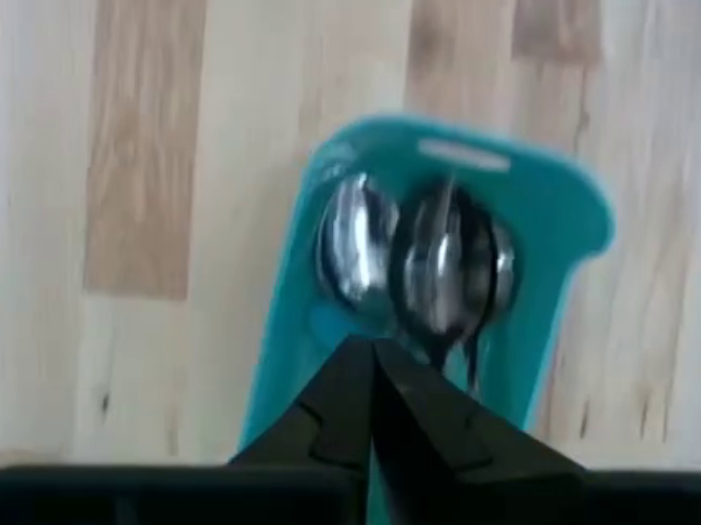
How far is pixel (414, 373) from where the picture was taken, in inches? 3.3
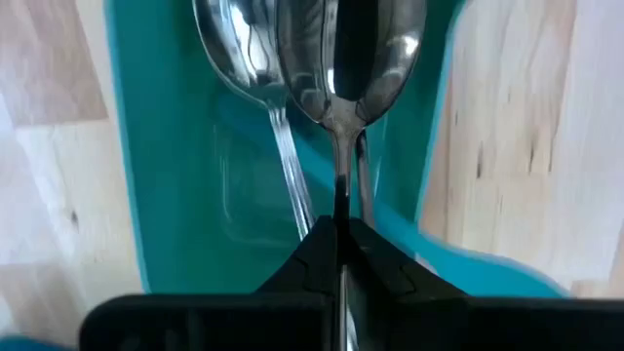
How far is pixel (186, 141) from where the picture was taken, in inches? 5.1
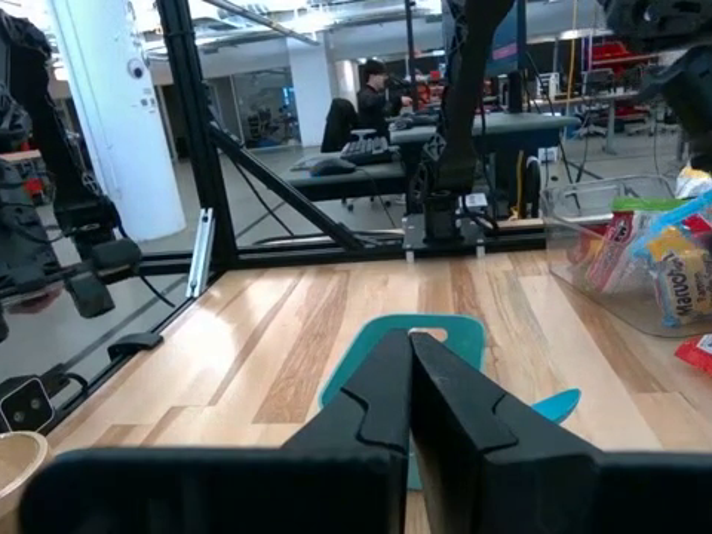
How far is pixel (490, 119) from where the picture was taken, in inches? 55.2
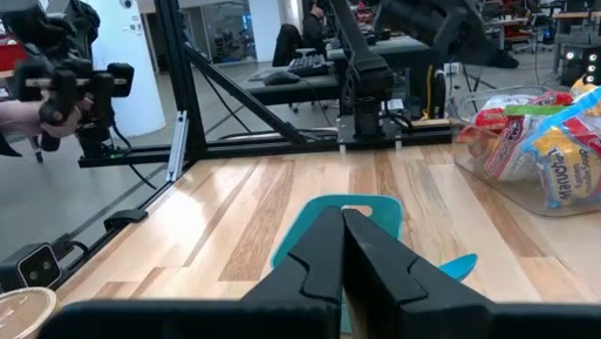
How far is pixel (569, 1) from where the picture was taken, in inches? 180.3
